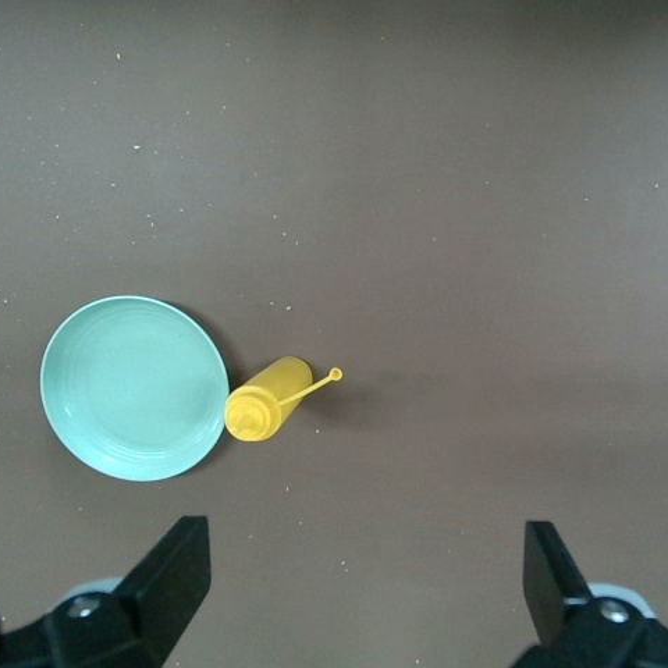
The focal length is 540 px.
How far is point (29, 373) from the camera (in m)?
0.582
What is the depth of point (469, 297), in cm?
56.3
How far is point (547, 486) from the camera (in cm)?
59.1
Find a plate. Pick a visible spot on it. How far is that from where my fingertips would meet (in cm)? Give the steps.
Where the fingertips would meet: at (371, 532), depth: about 16.4 cm
Plate: at (132, 383), depth: about 57.6 cm
Ahead = object depth - fingertip depth = 57.6 - 16.4 = 41.2 cm
Right of the fingertips: about -28.4 cm
Down from the fingertips: about -0.9 cm
Total distance = sqrt(ahead^2 + right^2 + down^2) = sqrt(41.2^2 + (-28.4)^2 + (-0.9)^2) = 50.0 cm
